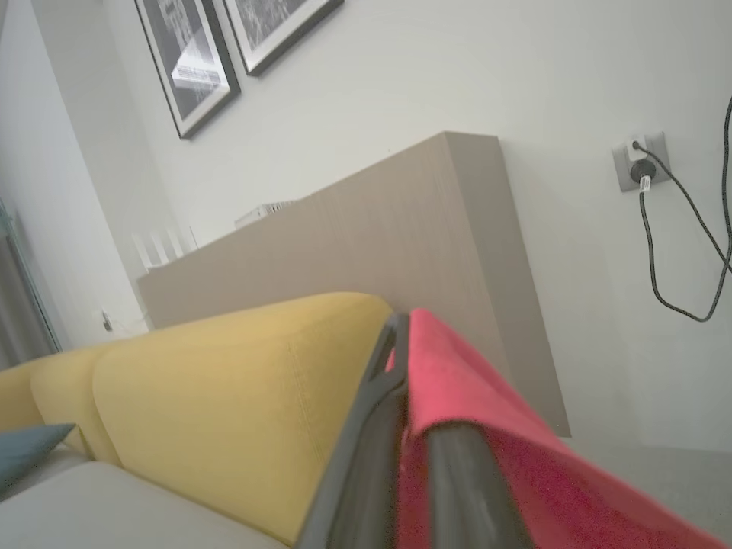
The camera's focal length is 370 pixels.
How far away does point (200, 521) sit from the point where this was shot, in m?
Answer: ~0.692 m
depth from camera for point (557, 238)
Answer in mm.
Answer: ~777 mm
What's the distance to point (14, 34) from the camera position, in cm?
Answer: ~178.4 cm
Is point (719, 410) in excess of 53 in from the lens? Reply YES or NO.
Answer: NO
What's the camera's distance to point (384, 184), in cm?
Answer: ~72.5 cm
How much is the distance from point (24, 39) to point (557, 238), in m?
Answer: ~2.310 m
